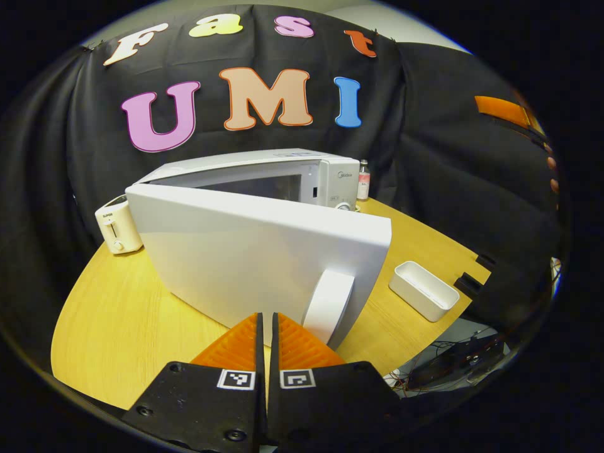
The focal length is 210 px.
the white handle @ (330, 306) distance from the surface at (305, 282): 34 millimetres
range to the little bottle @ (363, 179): 729 millimetres
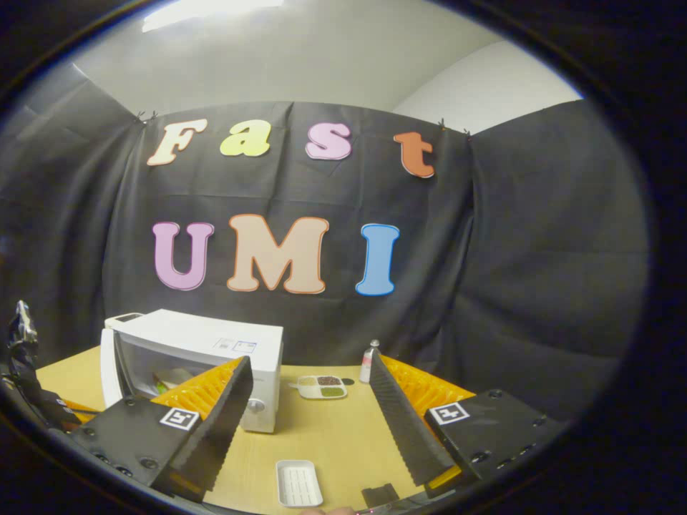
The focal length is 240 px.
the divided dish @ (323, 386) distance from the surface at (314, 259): 536 millimetres
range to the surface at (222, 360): 377 millimetres
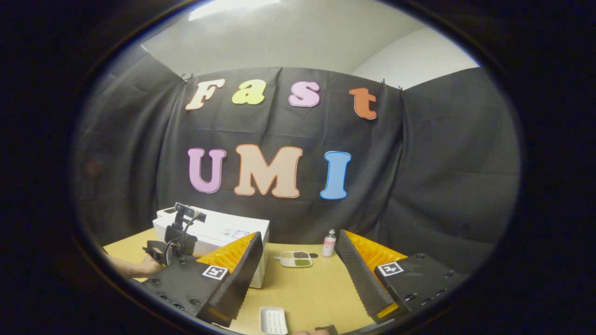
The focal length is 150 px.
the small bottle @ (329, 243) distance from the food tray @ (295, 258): 204 millimetres
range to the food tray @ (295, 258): 668 millimetres
